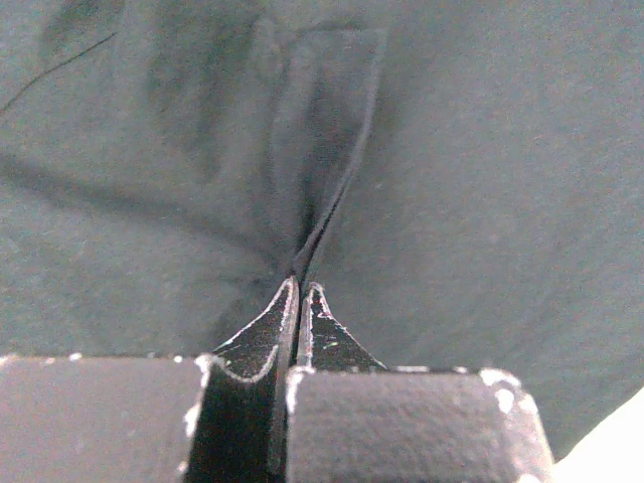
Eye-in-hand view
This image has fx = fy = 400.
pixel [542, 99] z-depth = 19.9 centimetres
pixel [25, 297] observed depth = 17.5 centimetres
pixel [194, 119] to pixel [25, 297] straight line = 11.0 centimetres
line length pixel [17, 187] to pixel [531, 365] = 27.9 centimetres
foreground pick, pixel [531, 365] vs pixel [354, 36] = pixel [354, 36]
